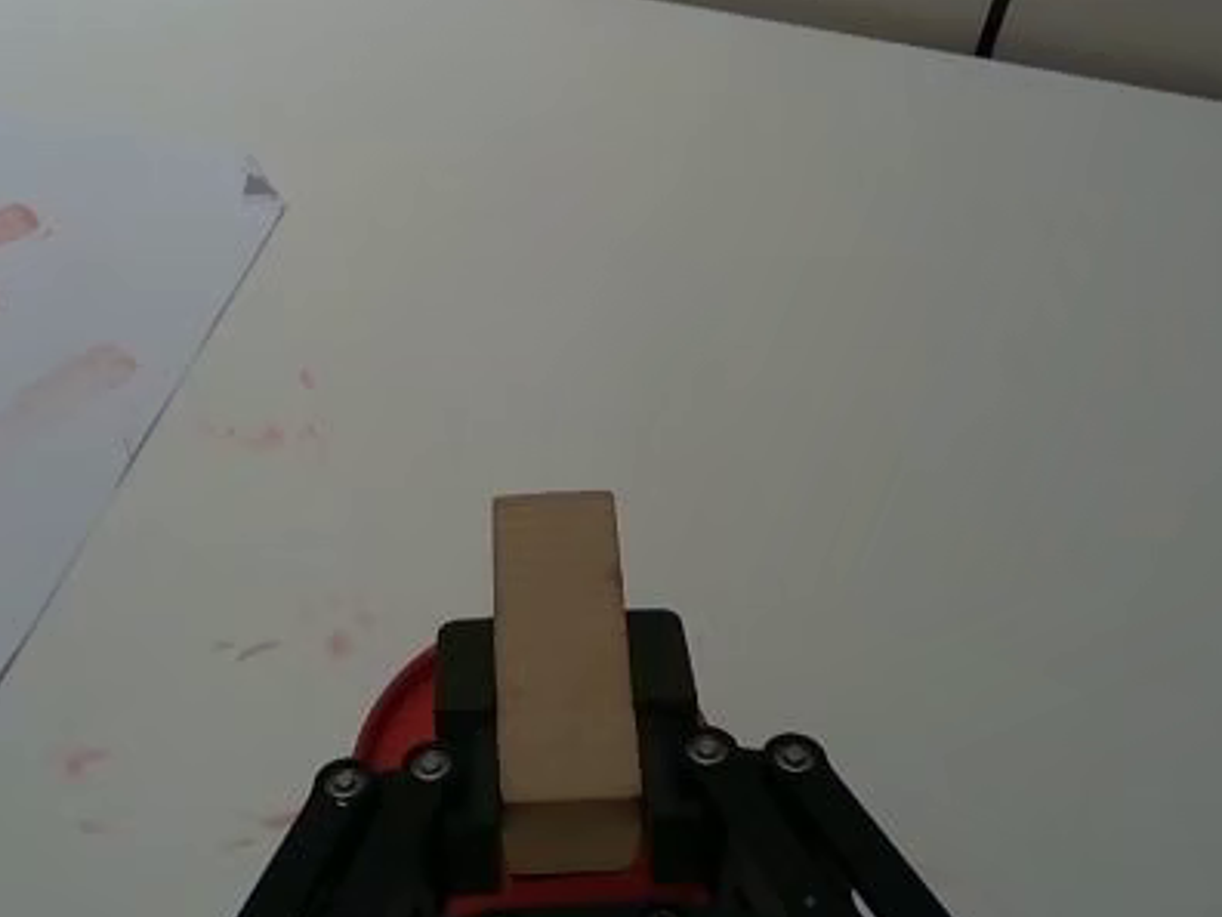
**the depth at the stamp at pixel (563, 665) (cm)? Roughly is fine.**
I'd estimate 16 cm.

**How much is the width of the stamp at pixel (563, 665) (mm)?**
I'd estimate 17 mm.

